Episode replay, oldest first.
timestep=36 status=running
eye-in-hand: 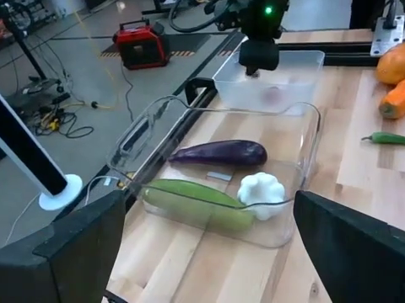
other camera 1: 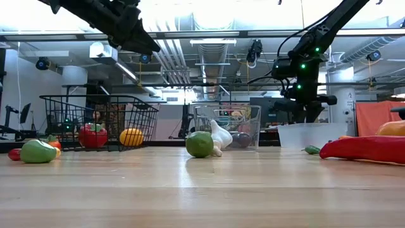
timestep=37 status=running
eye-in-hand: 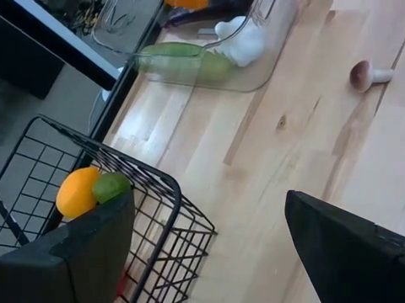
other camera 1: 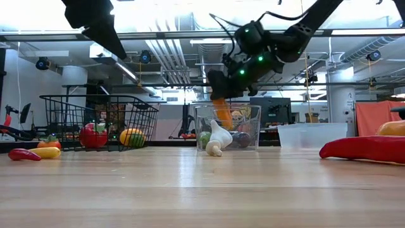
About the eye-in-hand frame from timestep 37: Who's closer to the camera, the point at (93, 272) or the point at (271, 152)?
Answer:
Comparing the point at (93, 272) and the point at (271, 152), the smaller distance from the camera belongs to the point at (93, 272).
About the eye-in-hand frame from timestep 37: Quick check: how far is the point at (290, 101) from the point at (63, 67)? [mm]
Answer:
The straight-line distance between the point at (290, 101) and the point at (63, 67) is 2645 millimetres.
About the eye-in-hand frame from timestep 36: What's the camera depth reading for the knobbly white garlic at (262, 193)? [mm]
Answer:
The knobbly white garlic at (262, 193) has a depth from the camera of 345 millimetres.
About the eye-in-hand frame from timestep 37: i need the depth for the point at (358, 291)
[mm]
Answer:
The camera sees the point at (358, 291) at a depth of 70 millimetres.
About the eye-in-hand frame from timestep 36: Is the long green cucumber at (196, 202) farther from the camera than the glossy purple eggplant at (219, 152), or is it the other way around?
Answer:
Between the long green cucumber at (196, 202) and the glossy purple eggplant at (219, 152), the object deeper in the scene is the glossy purple eggplant.
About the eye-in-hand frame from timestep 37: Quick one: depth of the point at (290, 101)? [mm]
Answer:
From where the picture was taken, the point at (290, 101) is about 321 millimetres away.
